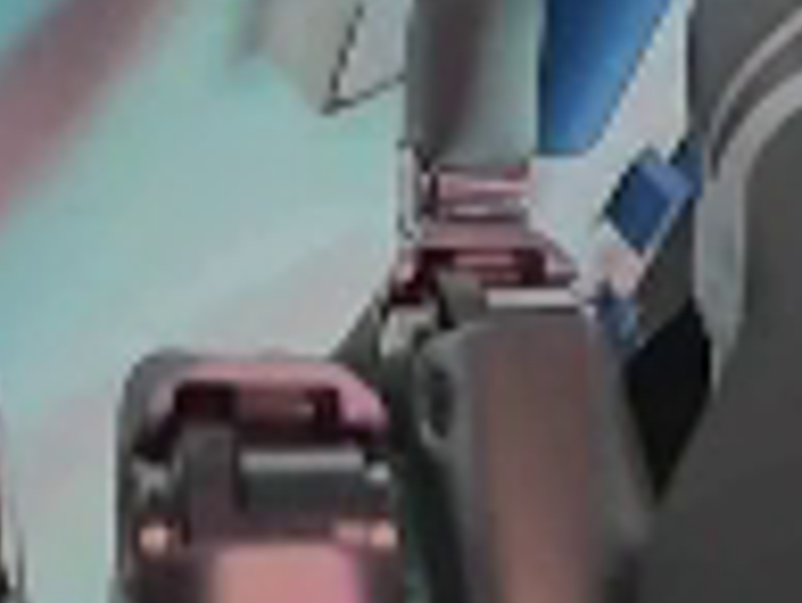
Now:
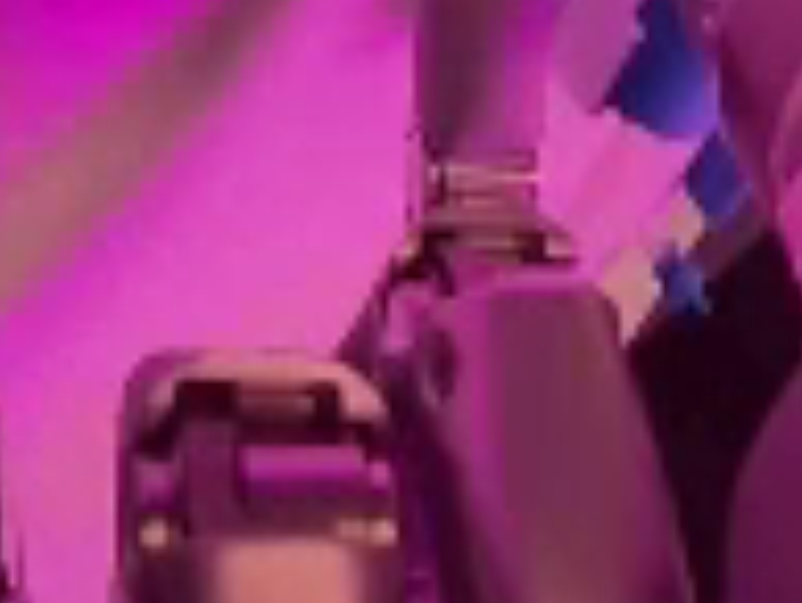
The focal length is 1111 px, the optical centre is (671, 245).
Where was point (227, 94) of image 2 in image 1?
[94, 138]
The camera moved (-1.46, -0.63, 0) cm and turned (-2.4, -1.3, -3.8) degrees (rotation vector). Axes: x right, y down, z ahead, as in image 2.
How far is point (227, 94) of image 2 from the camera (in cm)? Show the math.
In image 1: (94, 138)
Lens distortion: too large to triangulate
Estimated depth ≈ 13.4 cm
